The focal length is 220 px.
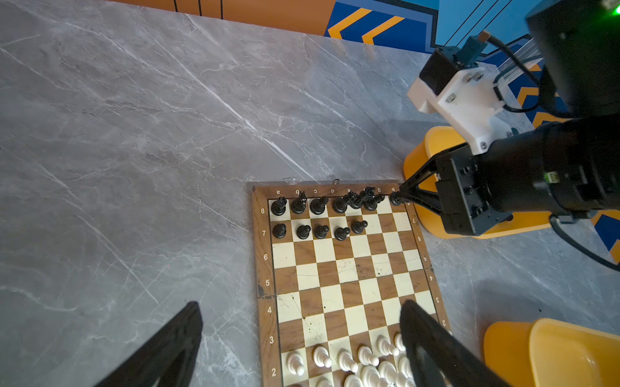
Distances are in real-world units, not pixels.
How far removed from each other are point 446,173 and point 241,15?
428mm

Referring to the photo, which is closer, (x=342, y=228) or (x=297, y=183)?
(x=342, y=228)

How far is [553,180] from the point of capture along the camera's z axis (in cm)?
13.9

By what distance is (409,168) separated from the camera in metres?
0.348

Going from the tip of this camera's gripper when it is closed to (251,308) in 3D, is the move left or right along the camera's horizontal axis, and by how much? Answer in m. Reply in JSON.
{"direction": "left", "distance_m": 0.055}

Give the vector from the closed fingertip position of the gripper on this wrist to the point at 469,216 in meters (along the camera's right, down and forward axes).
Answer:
(0.132, -0.031, 0.076)

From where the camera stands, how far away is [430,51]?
0.554 metres

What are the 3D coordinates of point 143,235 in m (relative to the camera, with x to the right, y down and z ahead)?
(-0.171, 0.047, 0.234)

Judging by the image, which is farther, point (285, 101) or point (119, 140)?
point (285, 101)

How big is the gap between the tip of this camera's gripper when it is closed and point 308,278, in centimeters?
16.3

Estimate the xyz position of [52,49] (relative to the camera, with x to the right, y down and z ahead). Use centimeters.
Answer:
(-32.0, -16.8, 27.7)

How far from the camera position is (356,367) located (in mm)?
213

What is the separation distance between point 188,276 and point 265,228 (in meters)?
0.093

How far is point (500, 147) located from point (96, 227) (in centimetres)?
37.9

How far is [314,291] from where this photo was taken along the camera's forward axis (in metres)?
0.247

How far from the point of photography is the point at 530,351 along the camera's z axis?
0.244 m

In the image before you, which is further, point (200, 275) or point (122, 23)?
point (122, 23)

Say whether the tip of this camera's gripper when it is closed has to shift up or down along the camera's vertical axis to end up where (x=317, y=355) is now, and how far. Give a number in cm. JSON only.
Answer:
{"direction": "down", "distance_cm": 10.7}

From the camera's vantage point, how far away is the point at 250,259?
0.255 metres

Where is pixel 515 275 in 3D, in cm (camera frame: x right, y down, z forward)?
(35.7, 13.5, 36.3)

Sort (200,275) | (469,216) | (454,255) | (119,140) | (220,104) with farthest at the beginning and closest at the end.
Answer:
(454,255) → (220,104) → (119,140) → (200,275) → (469,216)

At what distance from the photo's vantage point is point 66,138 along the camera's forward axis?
0.806ft

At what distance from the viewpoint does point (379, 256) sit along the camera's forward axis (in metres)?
0.286

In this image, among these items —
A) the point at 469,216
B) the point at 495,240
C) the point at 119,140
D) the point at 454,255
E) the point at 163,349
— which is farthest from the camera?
the point at 495,240

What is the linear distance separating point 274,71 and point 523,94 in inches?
28.95

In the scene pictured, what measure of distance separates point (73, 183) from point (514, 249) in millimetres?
648

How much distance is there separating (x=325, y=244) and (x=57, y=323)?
261 mm
